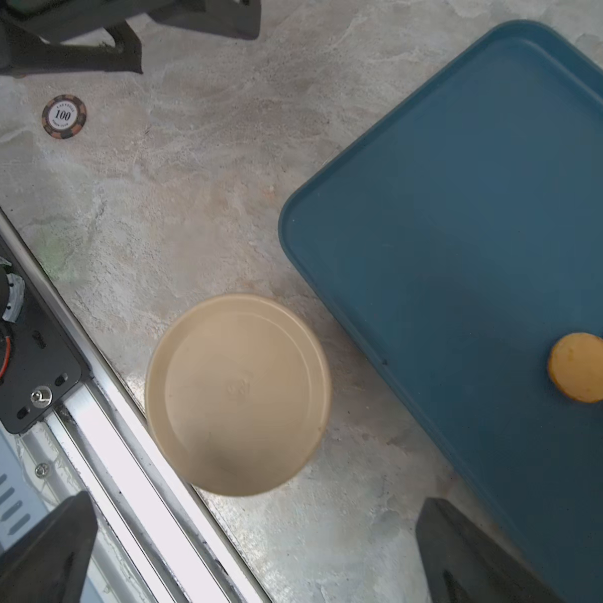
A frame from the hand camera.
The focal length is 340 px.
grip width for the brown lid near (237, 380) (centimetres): 8.0
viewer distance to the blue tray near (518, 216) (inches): 10.0
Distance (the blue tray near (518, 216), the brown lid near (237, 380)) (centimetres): 25.2
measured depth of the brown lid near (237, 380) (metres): 0.148
